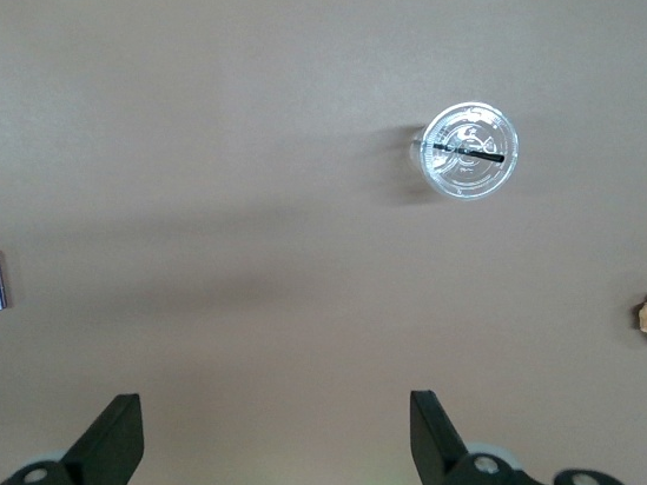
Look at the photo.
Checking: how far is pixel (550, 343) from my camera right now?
Approximately 0.653m.

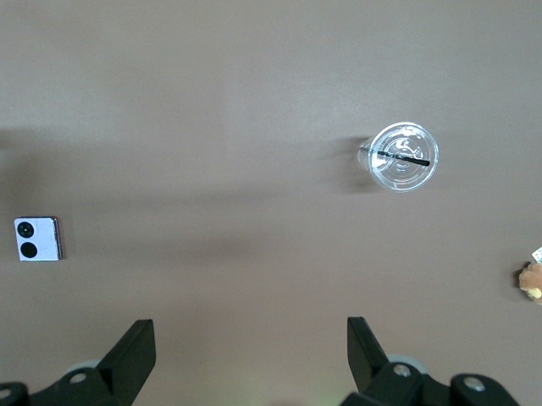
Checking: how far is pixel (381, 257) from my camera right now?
Approximately 0.625m.

